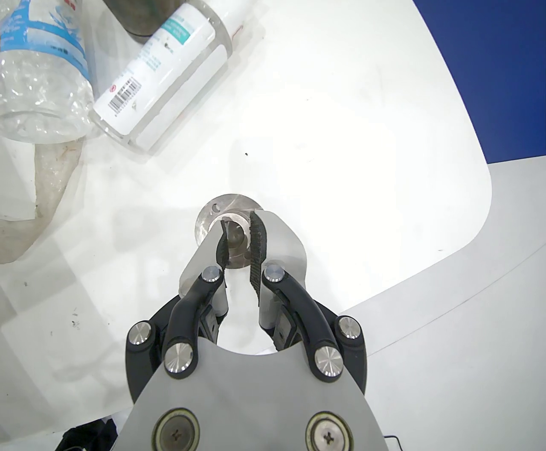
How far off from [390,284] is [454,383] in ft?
4.456

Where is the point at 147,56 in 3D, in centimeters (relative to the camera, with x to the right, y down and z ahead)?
(-6.5, -9.2, 11.1)

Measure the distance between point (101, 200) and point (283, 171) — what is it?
0.141 meters

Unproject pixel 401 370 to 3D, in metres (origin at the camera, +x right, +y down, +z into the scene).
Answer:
(0.651, 0.708, 0.891)

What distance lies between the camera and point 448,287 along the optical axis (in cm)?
86.8

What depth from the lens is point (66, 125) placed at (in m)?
0.127

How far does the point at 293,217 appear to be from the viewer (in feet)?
0.519

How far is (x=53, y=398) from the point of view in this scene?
166 millimetres

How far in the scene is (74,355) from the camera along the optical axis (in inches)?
6.44

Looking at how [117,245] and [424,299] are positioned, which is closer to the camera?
[117,245]

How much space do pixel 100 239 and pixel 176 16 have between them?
6.34 inches

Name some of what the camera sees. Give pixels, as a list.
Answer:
- bottle (42, 76)

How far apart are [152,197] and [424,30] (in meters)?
0.258

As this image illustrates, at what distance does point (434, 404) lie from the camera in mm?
900

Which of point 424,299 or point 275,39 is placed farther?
point 424,299

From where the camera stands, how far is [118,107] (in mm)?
114

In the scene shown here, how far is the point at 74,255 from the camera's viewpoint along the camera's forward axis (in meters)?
0.158
